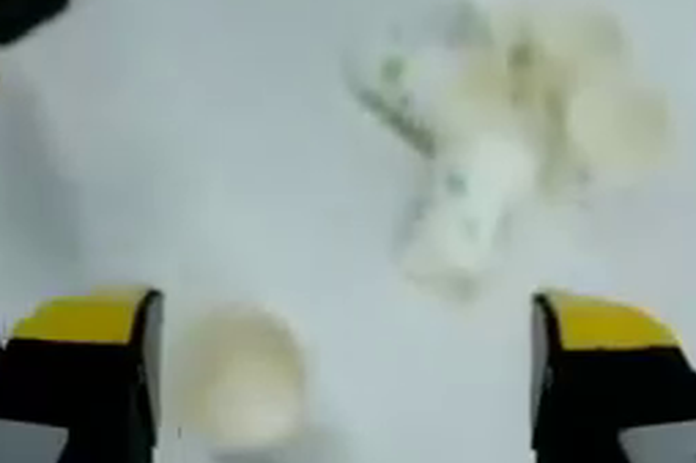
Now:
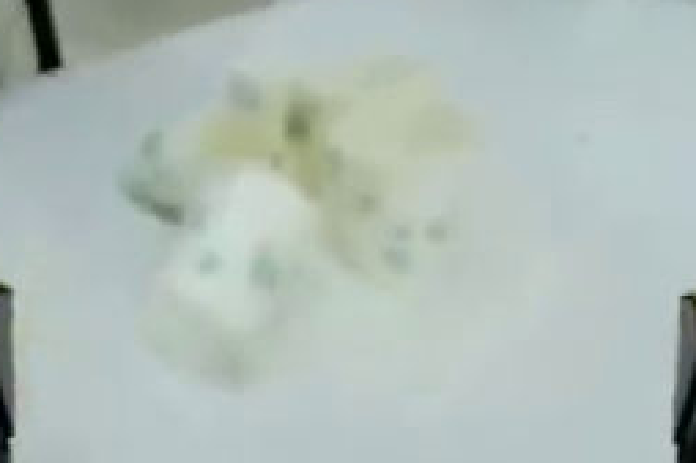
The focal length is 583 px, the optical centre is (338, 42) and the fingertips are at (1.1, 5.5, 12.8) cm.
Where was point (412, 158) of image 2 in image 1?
[629, 147]
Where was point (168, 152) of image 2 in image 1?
[415, 84]
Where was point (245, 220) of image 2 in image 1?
[493, 183]
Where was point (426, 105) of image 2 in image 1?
[640, 92]
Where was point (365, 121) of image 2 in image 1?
[592, 103]
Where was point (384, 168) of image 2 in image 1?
[605, 156]
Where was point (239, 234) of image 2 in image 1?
[490, 197]
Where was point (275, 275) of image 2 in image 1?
[509, 226]
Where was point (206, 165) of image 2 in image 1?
[457, 111]
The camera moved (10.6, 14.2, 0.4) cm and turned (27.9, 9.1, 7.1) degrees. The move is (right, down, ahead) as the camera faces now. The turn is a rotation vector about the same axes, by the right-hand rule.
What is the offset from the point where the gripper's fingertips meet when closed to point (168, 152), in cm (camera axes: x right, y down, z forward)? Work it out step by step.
Match in image 1: (415, 84)
Lens distortion: small
Without the rotation = (415, 84) rotated by (-27.9, -9.1, -7.1) degrees = (351, 398)
Parallax in y = 398 - 152 = 246 px
Pixels from centre = 398 - 42 = 356 px
Depth = (focal length · move down - pixels from centre · move ahead) / parallax = (583 · 14.2 - 356 · 0.4) / 246 = (8278.6 - 142.4) / 246 = 8136.2 / 246 = 33.1 cm
Right of the camera ≈ -10.1 cm
Down from the camera ≈ 6.5 cm
Offset = (right, down, depth) - fingertips = (-10.1, 6.5, 33.1) - (1.1, 5.5, 12.8) = (-11.2, 1.0, 20.3) cm
Between the fingers? no
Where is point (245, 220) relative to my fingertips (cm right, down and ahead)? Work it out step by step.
Match in image 1: (493, 183)
Lens distortion: small
Without the rotation = (493, 183) rotated by (-27.9, -9.1, -7.1) degrees = (465, 521)
Parallax in y = 521 - 220 = 301 px
Pixels from centre = 521 - 42 = 479 px
Depth = (focal length · move down - pixels from centre · move ahead) / parallax = (583 · 14.2 - 479 · 0.4) / 301 = (8278.6 - 191.6) / 301 = 8087 / 301 = 26.9 cm
Right of the camera ≈ -4.5 cm
Down from the camera ≈ 8.6 cm
Offset = (right, down, depth) - fingertips = (-4.5, 8.6, 26.9) - (1.1, 5.5, 12.8) = (-5.6, 3.1, 14.1) cm
Between the fingers? no
